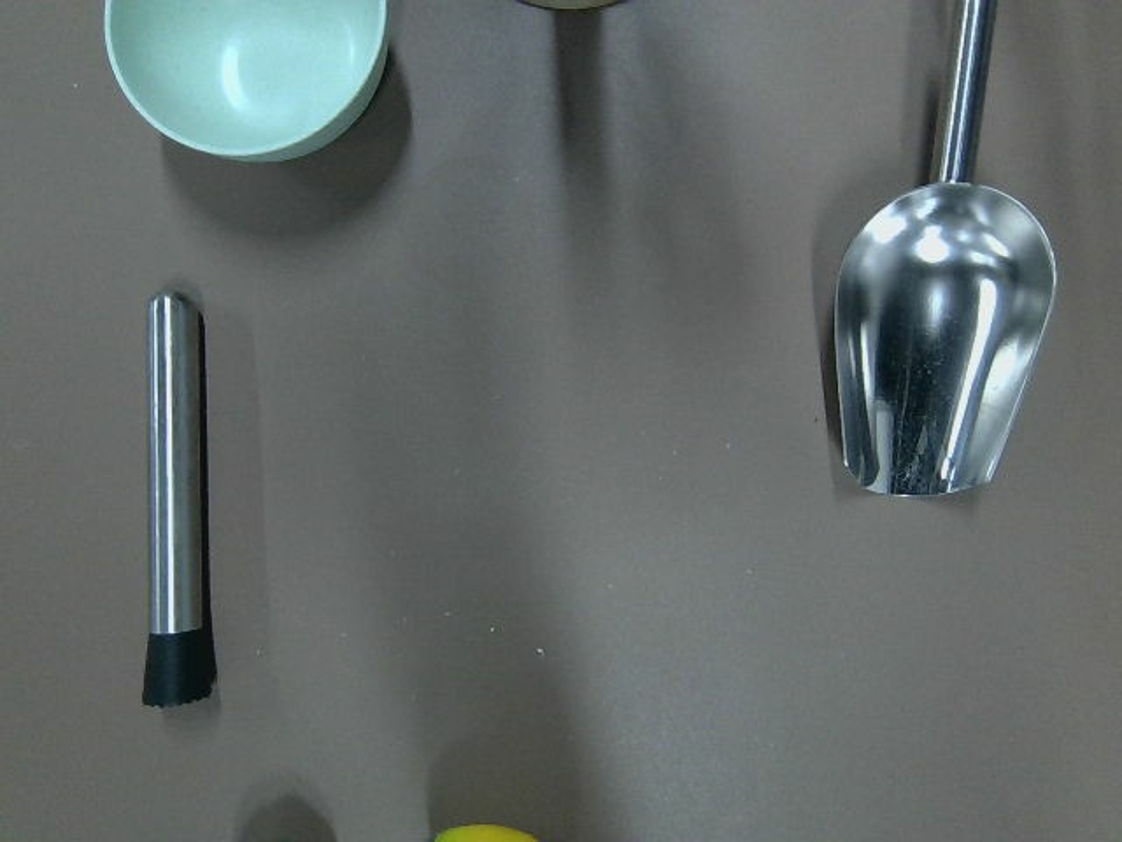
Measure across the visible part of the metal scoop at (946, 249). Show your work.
Real size ≈ 9.0 cm
Opposite edges: (866, 223), (1055, 286)
Size in pixels = √((1055 - 866)² + (286 - 223)²) = 199 px
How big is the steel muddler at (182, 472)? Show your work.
Real size ≈ 20.3 cm
Opposite edges: (179, 704), (185, 297)
Size in pixels = √((185 - 179)² + (704 - 297)²) = 407 px
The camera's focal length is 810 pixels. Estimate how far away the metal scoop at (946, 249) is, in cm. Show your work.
Distance from the camera = focal length · real size / size in pixels = 810 · 9.0 / 199 = 36.6 cm
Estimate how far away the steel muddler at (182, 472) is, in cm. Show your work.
Distance from the camera = focal length · real size / size in pixels = 810 · 20.3 / 407 = 40.4 cm
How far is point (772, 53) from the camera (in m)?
0.42
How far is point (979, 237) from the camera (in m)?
0.37
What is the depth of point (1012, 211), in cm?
36.1
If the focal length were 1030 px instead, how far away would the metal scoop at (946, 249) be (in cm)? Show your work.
Distance from the camera = focal length · real size / size in pixels = 1030 · 9.0 / 199 = 46.6 cm
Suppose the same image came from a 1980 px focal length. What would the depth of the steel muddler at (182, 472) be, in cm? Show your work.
Distance from the camera = focal length · real size / size in pixels = 1980 · 20.3 / 407 = 98.8 cm
